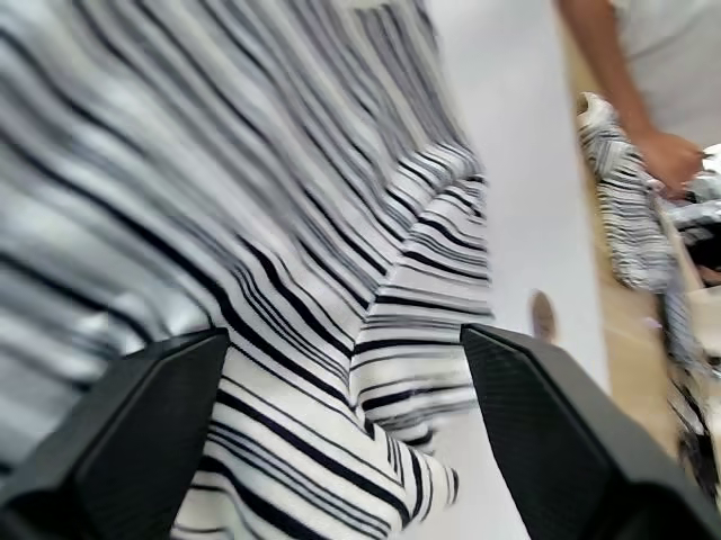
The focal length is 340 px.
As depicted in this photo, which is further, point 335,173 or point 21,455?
point 335,173

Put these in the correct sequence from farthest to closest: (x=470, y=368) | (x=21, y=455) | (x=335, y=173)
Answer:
(x=335, y=173) → (x=470, y=368) → (x=21, y=455)

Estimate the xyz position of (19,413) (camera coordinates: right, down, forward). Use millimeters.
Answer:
(-68, 23, 67)

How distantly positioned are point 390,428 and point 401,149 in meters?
0.121

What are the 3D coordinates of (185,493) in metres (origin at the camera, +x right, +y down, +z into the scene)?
(-0.037, 0.043, 0.075)

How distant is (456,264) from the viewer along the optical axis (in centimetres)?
16.8

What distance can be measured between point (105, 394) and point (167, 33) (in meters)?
0.096

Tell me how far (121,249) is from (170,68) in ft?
0.173

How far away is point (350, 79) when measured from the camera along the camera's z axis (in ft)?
0.459

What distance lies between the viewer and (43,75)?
7.5 centimetres

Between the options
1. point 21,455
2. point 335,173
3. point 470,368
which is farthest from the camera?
point 335,173

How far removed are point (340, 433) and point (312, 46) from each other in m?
0.138

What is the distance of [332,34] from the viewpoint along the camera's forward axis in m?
0.136

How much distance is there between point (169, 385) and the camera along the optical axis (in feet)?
0.228

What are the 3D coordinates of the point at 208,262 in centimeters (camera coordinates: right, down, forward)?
(-4.0, -0.9, 9.3)

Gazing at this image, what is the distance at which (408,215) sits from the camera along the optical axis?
153 mm

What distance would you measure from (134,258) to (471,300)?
14.4cm

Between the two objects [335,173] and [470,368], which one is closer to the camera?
[470,368]

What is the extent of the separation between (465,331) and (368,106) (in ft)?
0.350

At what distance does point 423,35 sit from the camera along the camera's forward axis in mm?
176

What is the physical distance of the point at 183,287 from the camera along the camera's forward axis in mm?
89

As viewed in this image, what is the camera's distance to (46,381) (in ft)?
0.232

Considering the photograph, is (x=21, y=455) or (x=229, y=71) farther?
(x=229, y=71)
